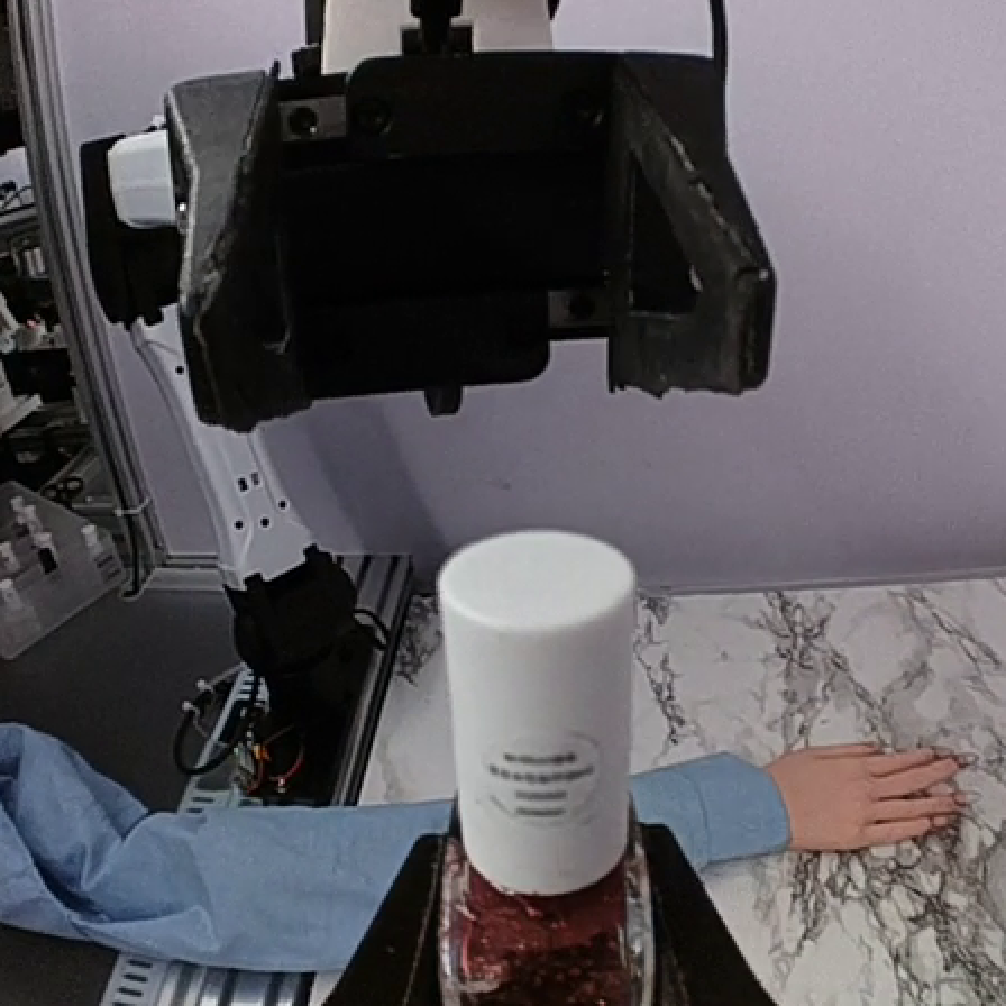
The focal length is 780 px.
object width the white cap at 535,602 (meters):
0.014
